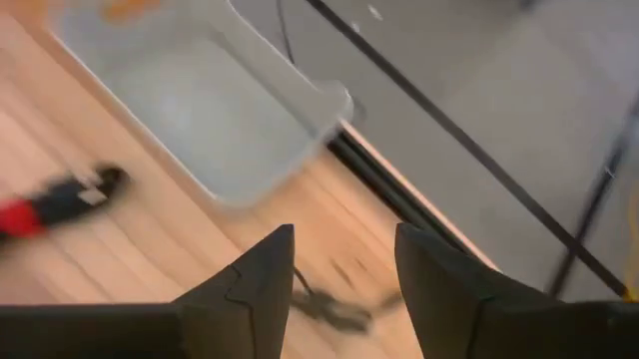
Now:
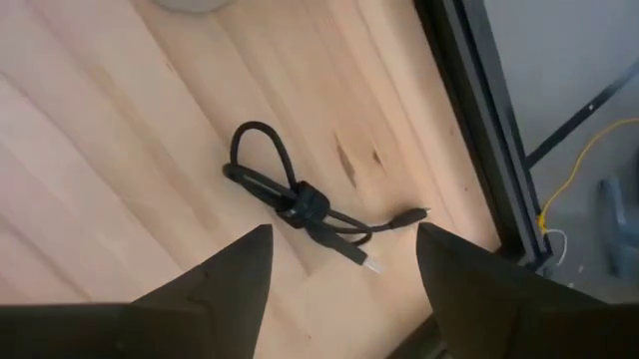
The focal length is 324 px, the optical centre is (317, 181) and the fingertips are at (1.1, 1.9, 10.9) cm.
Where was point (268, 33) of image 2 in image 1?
[279, 216]
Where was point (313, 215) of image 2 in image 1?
[325, 307]
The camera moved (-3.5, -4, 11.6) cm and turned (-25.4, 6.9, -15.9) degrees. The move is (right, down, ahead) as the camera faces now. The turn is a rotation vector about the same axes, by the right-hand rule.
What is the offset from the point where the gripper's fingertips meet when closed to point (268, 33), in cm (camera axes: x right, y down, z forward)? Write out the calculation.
Match in image 1: (279, 216)
Lens distortion: small
With the camera's turn undone = (279, 216) rotated by (25.4, -6.9, 15.9) degrees = (247, 50)
Disparity in x = 247 - 268 = -21 px
Pixels from centre = 247 - 317 = -70 px
Depth = (focal length * move right - pixels from centre * move ahead) / disparity = (324 * (-3.5) - (-70) * 11.6) / (-21) = (-1134 - (-812)) / (-21) = -322 / (-21) = 15.3 cm
Right of the camera = (x - centre x) * depth / focal length = (268 - 317) * 15.3 / 324 = -2.3 cm
Down from the camera = (y - centre y) * depth / focal length = (33 - 181) * 15.3 / 324 = -7.0 cm
Offset = (right, down, depth) - fingertips = (-2.3, -7.0, 15.3) - (1.1, 1.9, 10.9) = (-3.4, -8.9, 4.4) cm
Would closing now pinch that exact spot? no
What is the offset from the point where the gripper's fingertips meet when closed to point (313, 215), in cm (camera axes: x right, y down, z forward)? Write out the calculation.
Match in image 1: (325, 307)
Lens distortion: small
With the camera's turn undone = (325, 307) rotated by (25.4, -6.9, 15.9) degrees = (273, 152)
Disparity in y = 152 - 215 = -63 px
Pixels from centre = 152 - 181 = -29 px
Depth = (focal length * move down - pixels from centre * move ahead) / disparity = (324 * (-4) - (-29) * 11.6) / (-63) = (-1296 - (-336.4)) / (-63) = -959.6 / (-63) = 15.2 cm
Right of the camera = (x - centre x) * depth / focal length = (313 - 317) * 15.2 / 324 = -0.2 cm
Down from the camera = (y - centre y) * depth / focal length = (215 - 181) * 15.2 / 324 = 1.6 cm
Offset = (right, down, depth) - fingertips = (-0.2, 1.6, 15.2) - (1.1, 1.9, 10.9) = (-1.3, -0.3, 4.3) cm
Would closing now pinch that exact spot? no
